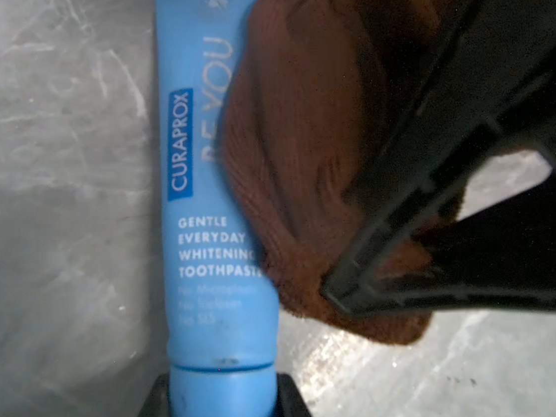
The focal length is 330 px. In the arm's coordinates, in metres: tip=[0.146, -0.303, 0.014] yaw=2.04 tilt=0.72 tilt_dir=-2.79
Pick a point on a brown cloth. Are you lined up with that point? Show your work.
Brown cloth: pixel (306, 133)
Spot straight below the gripper: (233, 390)
Offset right in the image: about 0.016 m
Offset up in the image: about 0.062 m
Image right, in the arm's axes = (cos(yaw), sin(yaw)) = (cos(2.04), sin(2.04)) = (-0.452, 0.892)
Image up, in the arm's axes = (-sin(yaw), cos(yaw)) = (-0.892, -0.452)
Move = offset right * image right + offset up * image up = 0.016 * (-0.452, 0.892) + 0.062 * (-0.892, -0.452) = (-0.063, -0.014) m
Target = tip + move = (0.146, -0.303) + (-0.063, -0.014) = (0.083, -0.317) m
Length of the move = sqrt((-0.063)^2 + (-0.014)^2) = 0.065 m
Lined up (within 0.02 m)? 0.065 >= 0.02, so no
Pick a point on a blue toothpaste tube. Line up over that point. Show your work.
Blue toothpaste tube: pixel (212, 212)
Spot straight below the gripper: (233, 390)
Offset right in the image: about -0.008 m
Offset up in the image: about 0.044 m
Image right, in the arm's axes = (cos(yaw), sin(yaw)) = (cos(2.04), sin(2.04)) = (-0.452, 0.892)
Image up, in the arm's axes = (-sin(yaw), cos(yaw)) = (-0.892, -0.452)
Move = offset right * image right + offset up * image up = -0.008 * (-0.452, 0.892) + 0.044 * (-0.892, -0.452) = (-0.036, -0.027) m
Target = tip + move = (0.146, -0.303) + (-0.036, -0.027) = (0.110, -0.330) m
Length of the move = sqrt((-0.036)^2 + (-0.027)^2) = 0.045 m
Lined up before the move (within 0.02 m)? 0.045 >= 0.02, so no
